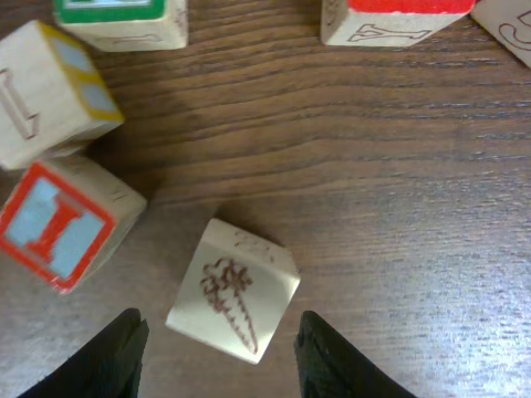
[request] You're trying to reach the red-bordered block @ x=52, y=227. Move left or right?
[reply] Left
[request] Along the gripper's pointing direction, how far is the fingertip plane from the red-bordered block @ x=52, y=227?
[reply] 1.7 cm
